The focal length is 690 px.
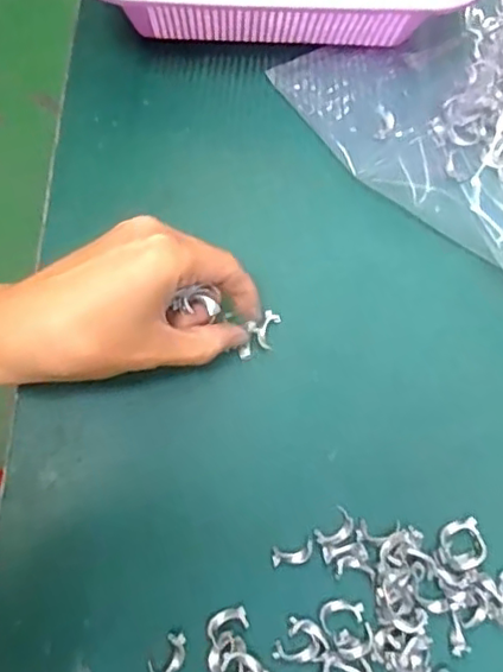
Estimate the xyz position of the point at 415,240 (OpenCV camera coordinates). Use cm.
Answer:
(8.7, -5.4, 37.7)

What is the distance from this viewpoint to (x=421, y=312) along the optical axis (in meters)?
0.369

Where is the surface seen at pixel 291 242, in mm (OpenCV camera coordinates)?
(20, -53, 372)

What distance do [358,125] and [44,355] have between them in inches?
8.46

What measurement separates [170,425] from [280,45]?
0.228 meters

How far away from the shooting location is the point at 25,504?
33.9 centimetres

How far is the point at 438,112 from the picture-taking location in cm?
38.8

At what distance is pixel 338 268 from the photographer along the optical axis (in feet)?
1.221

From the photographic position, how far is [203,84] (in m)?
0.390

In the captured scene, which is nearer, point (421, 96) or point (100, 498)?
point (100, 498)

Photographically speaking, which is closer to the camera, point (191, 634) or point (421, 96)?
point (191, 634)

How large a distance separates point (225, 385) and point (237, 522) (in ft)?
0.206

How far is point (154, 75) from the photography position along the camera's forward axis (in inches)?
15.34

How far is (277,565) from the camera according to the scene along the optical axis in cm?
34.0

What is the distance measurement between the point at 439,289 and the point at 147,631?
213 millimetres

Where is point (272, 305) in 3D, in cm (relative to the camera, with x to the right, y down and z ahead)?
(1.0, -1.9, 36.6)

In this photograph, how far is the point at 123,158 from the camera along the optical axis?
14.91 inches

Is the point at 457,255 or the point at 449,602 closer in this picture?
the point at 449,602

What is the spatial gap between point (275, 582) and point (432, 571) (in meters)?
0.069

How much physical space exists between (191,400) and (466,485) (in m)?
0.135

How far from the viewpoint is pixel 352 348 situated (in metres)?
0.364
